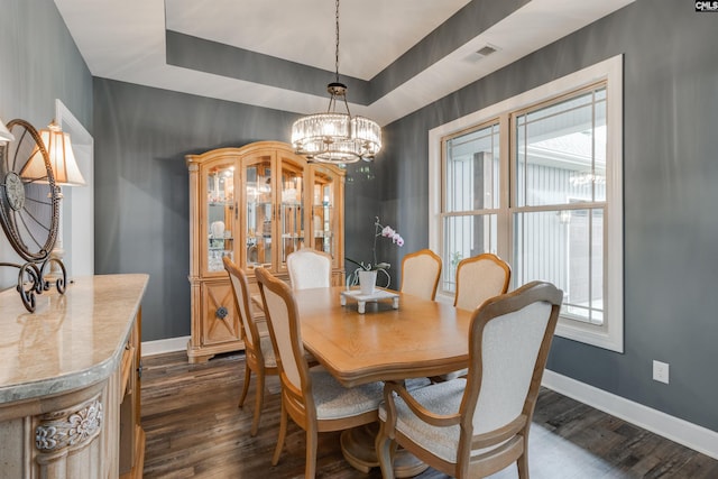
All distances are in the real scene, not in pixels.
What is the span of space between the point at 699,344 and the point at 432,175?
2615 mm

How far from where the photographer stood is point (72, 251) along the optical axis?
309cm

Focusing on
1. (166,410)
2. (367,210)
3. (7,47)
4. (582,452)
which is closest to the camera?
(7,47)

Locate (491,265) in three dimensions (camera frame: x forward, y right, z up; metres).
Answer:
(2.41, 0.89, -0.17)

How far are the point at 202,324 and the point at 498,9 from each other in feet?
11.6

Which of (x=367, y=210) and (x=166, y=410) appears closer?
(x=166, y=410)

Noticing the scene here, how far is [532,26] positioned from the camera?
2.53 metres

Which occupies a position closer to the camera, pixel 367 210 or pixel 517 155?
pixel 517 155

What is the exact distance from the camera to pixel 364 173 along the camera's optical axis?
15.6 ft

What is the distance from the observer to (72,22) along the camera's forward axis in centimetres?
249

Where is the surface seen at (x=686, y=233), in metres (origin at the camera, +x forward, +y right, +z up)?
(2.07, 1.88, 0.03)

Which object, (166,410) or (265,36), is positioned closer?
(166,410)

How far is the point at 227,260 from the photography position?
2.30 m

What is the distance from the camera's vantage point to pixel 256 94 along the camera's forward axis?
3.78 meters

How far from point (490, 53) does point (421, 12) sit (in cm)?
65

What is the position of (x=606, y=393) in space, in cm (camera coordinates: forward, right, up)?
(244, 167, -104)

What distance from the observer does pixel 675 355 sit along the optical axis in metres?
2.12

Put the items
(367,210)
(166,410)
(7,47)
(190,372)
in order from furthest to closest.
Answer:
1. (367,210)
2. (190,372)
3. (166,410)
4. (7,47)

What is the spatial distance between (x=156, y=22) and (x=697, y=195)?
365cm

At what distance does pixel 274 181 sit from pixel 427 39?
1.97 m

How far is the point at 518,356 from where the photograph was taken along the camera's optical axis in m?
1.26

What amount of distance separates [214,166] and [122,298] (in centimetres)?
236

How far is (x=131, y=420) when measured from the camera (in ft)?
5.18
